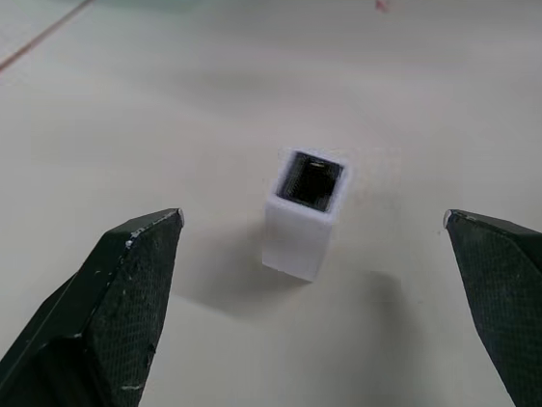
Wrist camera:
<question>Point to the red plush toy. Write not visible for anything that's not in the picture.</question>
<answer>not visible</answer>
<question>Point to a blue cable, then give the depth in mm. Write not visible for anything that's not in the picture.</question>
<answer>not visible</answer>
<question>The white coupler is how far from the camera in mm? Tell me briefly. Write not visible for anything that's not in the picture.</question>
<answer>I'd say 87 millimeters.</answer>
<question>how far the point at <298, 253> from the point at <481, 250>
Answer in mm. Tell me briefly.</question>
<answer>43 millimeters or so.</answer>
